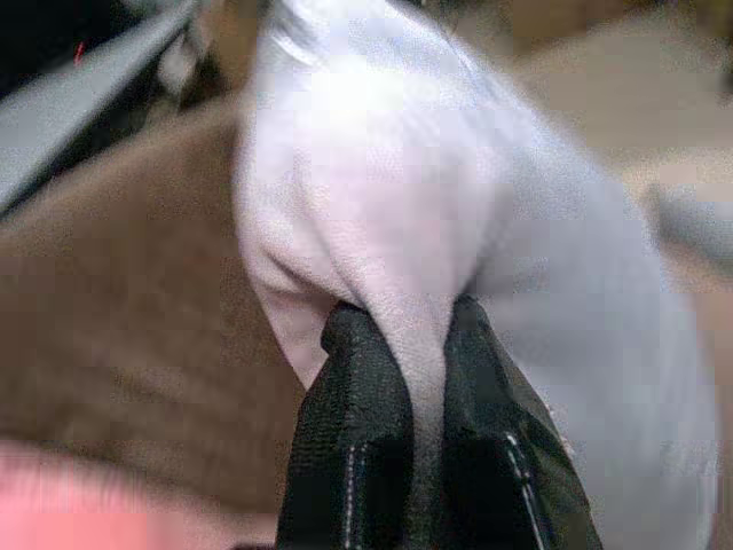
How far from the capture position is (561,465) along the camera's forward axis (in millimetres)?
63

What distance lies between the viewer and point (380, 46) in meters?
0.122

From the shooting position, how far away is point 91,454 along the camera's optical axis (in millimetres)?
380

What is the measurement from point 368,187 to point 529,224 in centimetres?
4.4

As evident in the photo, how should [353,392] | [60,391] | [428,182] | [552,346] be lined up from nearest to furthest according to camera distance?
[353,392] → [428,182] → [552,346] → [60,391]

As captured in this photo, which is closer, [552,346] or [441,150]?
[441,150]

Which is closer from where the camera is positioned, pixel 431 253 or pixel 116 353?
pixel 431 253

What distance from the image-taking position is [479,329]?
75 mm

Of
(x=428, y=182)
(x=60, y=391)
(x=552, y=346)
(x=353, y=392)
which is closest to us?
(x=353, y=392)

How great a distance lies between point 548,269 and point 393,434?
68mm

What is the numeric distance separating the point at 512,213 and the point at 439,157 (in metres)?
0.023

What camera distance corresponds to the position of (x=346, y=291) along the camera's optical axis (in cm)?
8.1

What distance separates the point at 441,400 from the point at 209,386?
1.398 ft

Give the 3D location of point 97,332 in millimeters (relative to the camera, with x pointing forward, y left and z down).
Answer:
(414, 245, 51)

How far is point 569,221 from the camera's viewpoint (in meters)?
0.120

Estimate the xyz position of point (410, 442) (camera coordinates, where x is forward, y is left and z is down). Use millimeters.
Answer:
(64, -5, 23)

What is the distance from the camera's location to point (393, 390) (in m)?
0.066

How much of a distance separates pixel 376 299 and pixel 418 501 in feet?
0.098

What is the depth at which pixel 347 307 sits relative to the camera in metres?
0.081

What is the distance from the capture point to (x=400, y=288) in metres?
0.075

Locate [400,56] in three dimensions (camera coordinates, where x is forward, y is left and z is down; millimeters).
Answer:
(120, -7, -56)

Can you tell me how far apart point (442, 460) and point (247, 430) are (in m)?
0.427

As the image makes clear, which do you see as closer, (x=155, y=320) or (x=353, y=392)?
(x=353, y=392)
